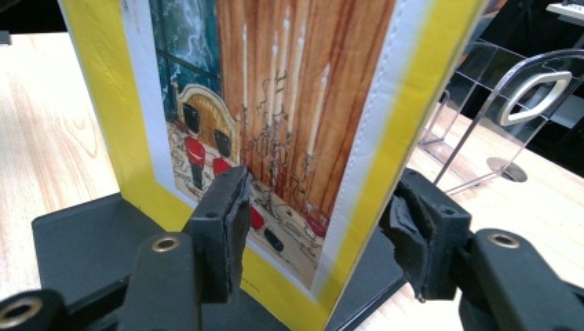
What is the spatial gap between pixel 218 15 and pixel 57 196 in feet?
0.753

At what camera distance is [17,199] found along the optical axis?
0.723ft

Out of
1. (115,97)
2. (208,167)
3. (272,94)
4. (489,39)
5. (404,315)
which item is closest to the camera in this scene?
(272,94)

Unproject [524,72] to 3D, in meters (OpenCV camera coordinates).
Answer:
(0.153, -0.061, 0.195)

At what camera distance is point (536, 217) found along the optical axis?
0.304m

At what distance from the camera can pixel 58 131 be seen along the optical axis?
28.3cm

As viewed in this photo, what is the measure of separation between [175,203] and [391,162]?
13.1 centimetres

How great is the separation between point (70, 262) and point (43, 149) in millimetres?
164

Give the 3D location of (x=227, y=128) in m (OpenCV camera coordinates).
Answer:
(-0.020, -0.011, 0.094)

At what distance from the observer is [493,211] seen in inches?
11.76

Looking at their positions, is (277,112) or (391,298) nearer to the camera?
(277,112)

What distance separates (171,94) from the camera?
104 mm

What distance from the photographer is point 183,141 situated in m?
0.117

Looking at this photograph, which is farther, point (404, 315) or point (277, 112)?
point (404, 315)

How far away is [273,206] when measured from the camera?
0.321 ft

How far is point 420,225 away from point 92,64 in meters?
0.151

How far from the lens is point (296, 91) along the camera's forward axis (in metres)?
0.073

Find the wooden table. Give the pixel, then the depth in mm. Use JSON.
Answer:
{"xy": [47, 124], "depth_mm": 288}
